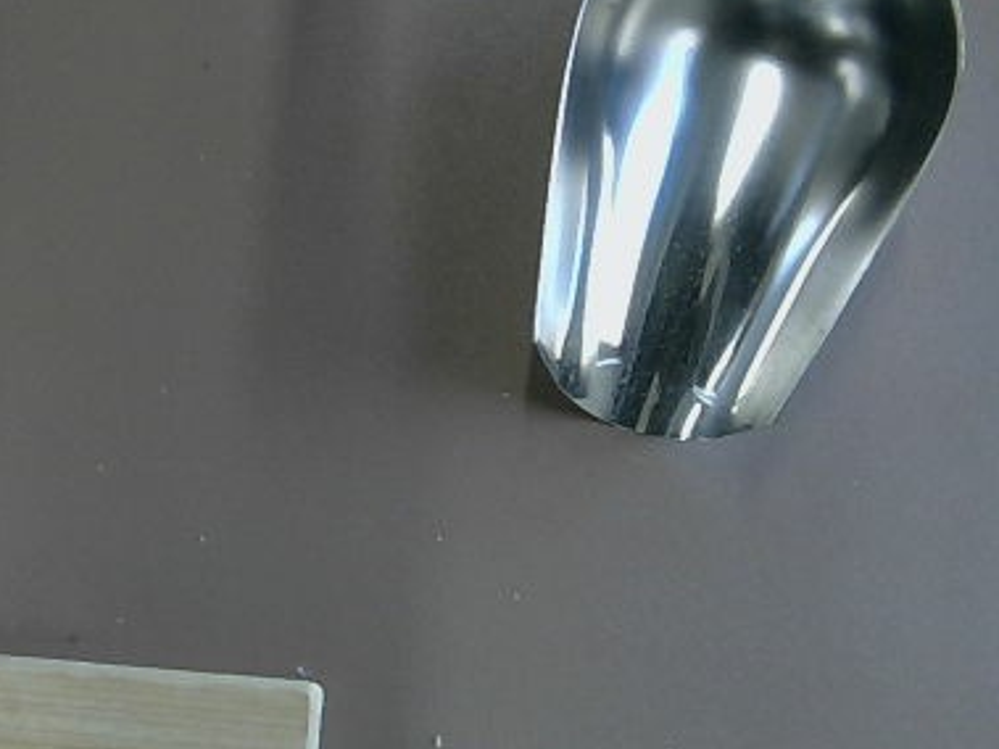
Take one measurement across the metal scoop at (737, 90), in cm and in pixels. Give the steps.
Actual size ≈ 9.8 cm
Endpoints: (567, 54), (940, 134)
Apparent size = sqrt((940 - 567)^2 + (134 - 54)^2) = 381 px
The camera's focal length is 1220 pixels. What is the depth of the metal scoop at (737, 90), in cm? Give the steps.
Distance = focal length * actual size / apparent size = 1220 * 9.8 / 381 = 31.4 cm
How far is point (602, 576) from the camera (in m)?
0.339
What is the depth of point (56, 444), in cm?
35.1
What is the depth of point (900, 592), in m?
0.333
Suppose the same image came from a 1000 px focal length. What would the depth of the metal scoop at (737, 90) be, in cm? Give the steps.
Distance = focal length * actual size / apparent size = 1000 * 9.8 / 381 = 25.7 cm
